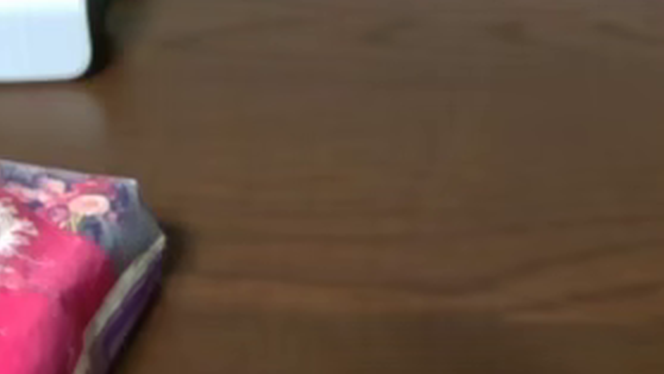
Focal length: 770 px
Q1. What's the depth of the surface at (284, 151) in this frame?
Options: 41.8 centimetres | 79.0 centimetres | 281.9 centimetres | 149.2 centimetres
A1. 41.8 centimetres

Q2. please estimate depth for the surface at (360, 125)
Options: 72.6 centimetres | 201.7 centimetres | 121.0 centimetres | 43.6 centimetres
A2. 43.6 centimetres

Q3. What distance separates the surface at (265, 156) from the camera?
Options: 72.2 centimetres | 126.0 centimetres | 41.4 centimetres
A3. 41.4 centimetres

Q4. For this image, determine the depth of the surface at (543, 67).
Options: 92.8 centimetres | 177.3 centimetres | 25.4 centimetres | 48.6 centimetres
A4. 48.6 centimetres

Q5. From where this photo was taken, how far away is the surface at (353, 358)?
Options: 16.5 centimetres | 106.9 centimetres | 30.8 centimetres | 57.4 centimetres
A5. 30.8 centimetres

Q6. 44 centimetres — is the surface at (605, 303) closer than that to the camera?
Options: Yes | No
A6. Yes

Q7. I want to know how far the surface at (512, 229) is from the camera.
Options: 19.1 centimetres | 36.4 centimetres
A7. 36.4 centimetres

